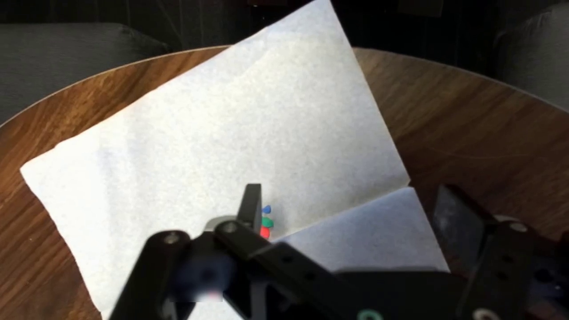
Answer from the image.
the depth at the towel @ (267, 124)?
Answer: About 0.205 metres from the camera.
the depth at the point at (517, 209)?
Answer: About 0.195 metres from the camera.
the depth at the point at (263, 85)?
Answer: About 0.201 metres from the camera.
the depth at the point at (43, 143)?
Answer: About 0.230 metres from the camera.
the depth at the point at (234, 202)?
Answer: About 0.218 metres from the camera.
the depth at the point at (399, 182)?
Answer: About 0.201 metres from the camera.
